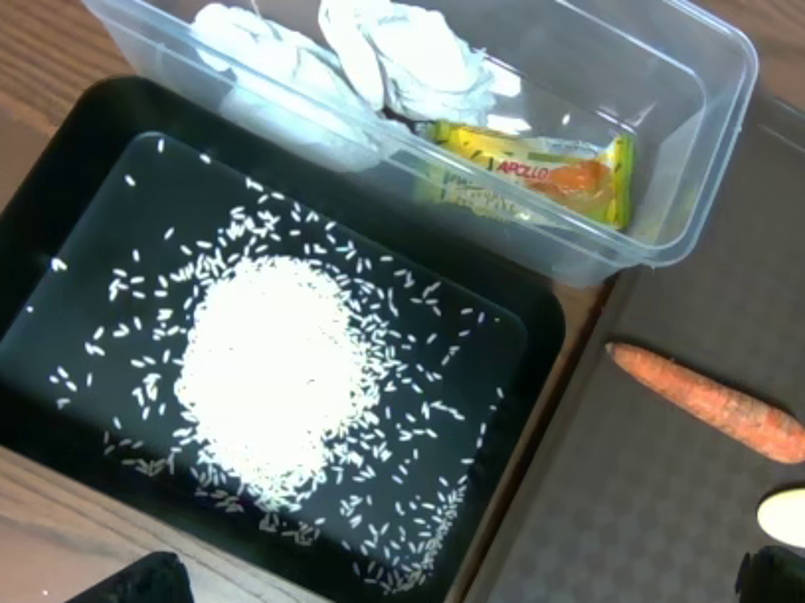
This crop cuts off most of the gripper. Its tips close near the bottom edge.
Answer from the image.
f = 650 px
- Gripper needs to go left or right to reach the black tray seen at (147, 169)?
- That's left.
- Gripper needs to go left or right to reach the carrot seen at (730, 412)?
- That's right.
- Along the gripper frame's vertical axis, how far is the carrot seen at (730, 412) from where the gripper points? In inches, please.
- You'd move 4.8in down.
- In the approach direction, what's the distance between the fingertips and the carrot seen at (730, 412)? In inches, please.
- 10.0in ahead.
